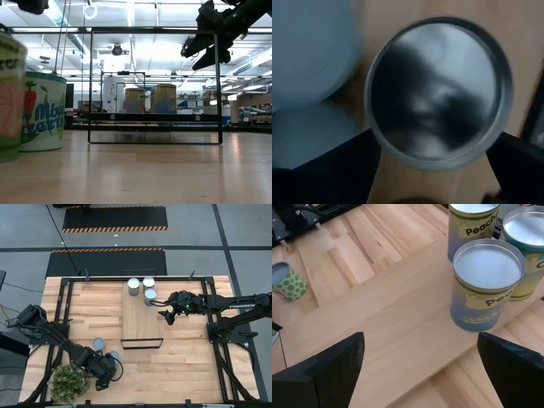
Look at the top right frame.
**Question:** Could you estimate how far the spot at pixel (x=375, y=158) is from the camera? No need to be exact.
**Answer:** 10 cm

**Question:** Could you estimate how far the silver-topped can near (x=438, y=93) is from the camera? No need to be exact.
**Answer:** 8 cm

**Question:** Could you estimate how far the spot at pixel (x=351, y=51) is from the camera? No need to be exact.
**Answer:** 9 cm

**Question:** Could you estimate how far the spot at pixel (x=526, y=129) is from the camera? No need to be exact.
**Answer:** 21 cm

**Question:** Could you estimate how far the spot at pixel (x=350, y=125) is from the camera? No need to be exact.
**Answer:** 12 cm

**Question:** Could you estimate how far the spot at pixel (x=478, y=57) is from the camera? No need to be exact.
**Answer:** 8 cm

